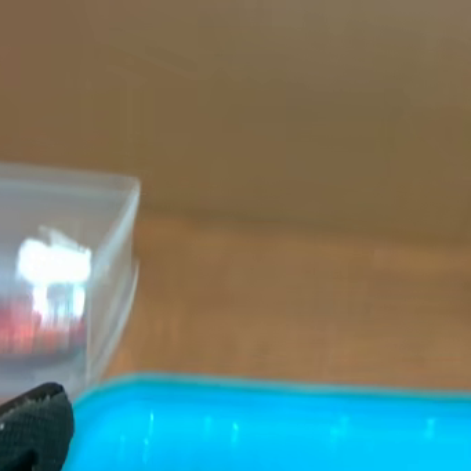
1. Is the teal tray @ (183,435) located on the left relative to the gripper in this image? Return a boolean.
true
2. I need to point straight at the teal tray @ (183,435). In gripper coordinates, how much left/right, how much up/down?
left 6.9 centimetres and down 17.0 centimetres
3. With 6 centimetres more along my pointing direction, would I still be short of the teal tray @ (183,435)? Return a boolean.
true
